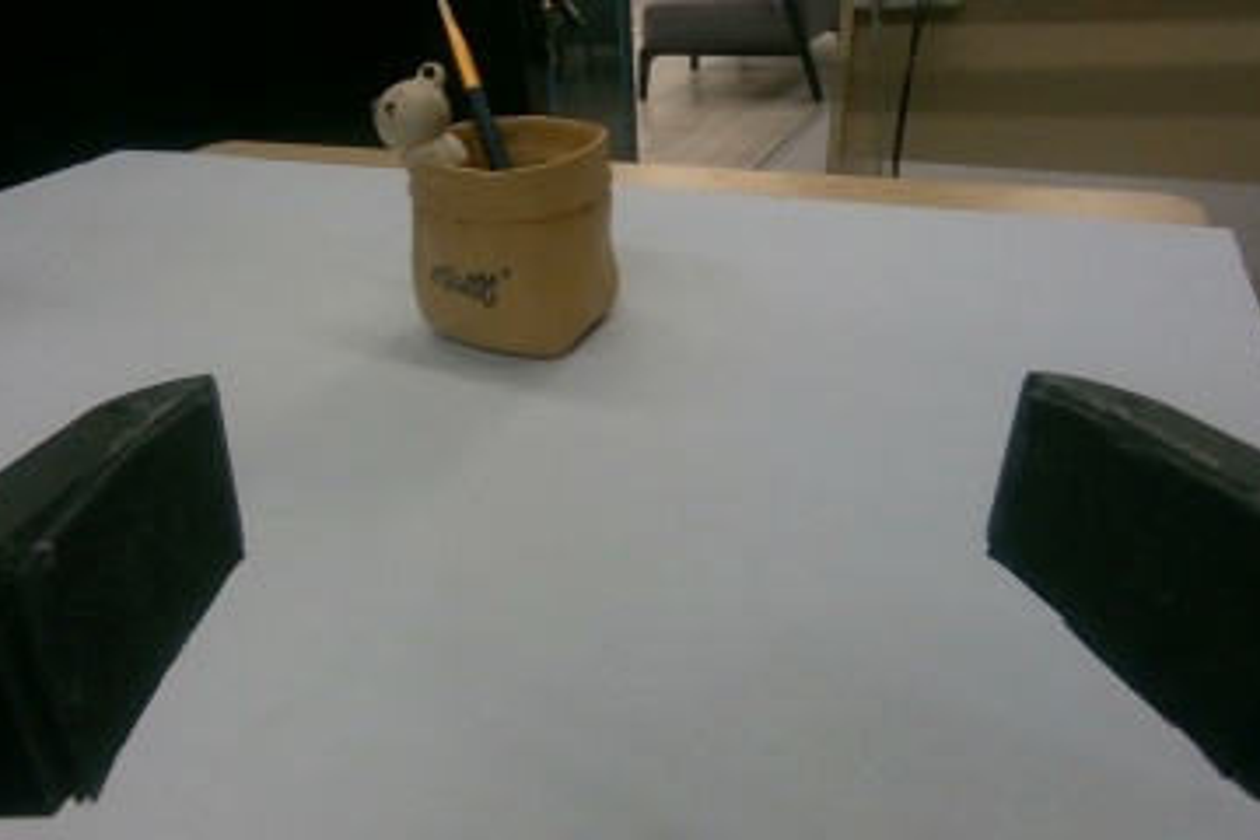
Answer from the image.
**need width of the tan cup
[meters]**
0.075 meters

